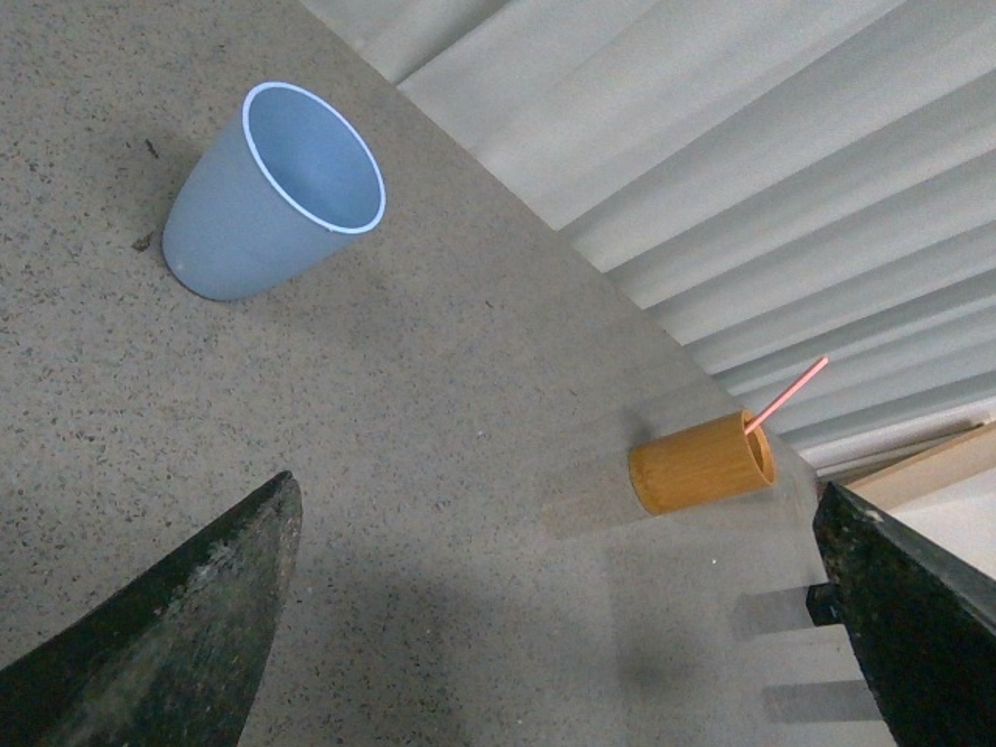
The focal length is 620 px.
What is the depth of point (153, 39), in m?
0.37
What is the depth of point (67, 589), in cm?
23.7
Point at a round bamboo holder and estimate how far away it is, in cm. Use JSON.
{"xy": [707, 462], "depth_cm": 60.4}
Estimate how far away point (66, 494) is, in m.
0.25
